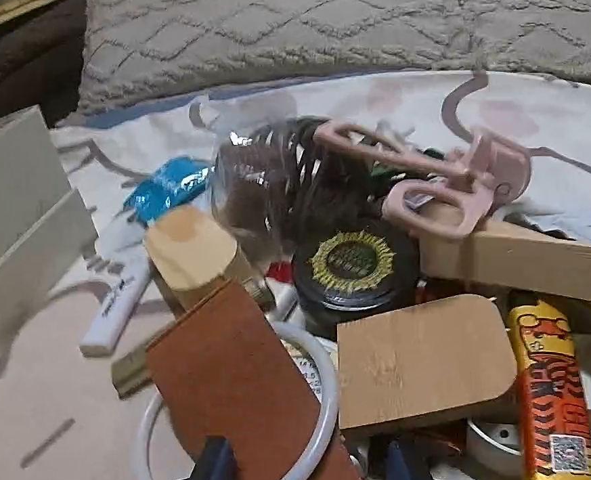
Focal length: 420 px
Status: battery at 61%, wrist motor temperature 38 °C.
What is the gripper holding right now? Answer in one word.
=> Nothing
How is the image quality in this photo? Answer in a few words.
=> Slightly soft and a bit dim
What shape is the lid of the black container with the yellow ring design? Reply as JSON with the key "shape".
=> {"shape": "round"}
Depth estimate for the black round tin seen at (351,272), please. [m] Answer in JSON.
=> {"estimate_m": 0.151}
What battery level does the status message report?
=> The battery level is reported as 61%.
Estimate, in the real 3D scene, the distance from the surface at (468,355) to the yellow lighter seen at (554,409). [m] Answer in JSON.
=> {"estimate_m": 0.030}
